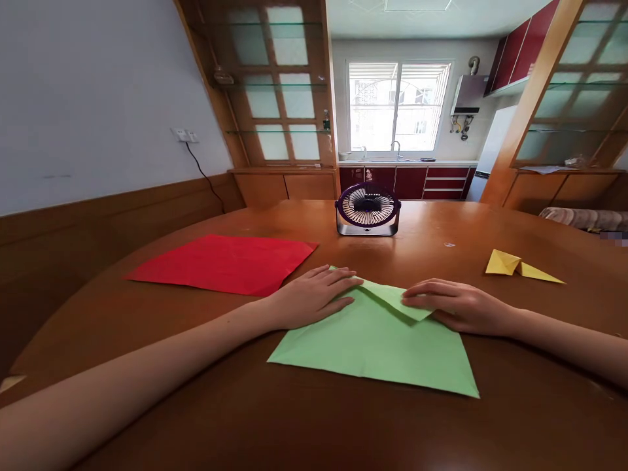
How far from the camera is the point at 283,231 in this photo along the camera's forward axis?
618mm

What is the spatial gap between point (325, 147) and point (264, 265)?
1841 mm

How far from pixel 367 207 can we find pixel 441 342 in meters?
0.391

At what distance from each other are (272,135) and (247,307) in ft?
6.716

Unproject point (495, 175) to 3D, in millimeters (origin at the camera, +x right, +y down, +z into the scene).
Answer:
(1630, -725, 1578)

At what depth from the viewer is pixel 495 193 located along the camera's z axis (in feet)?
5.137

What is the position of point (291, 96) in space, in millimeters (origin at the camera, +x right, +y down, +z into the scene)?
(-148, -1376, 1650)

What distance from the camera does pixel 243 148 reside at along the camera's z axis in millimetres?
2069

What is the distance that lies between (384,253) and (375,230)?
128 millimetres

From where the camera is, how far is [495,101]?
243.4cm

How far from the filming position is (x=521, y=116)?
1262 mm

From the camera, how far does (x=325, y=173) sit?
1677mm

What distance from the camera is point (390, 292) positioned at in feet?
0.958

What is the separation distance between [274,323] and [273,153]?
6.939ft

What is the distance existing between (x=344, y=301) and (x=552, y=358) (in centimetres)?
24.9

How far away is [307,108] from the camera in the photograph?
5.471ft

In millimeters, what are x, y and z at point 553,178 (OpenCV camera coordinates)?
(1923, -617, 1303)

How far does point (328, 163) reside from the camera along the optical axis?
6.351ft
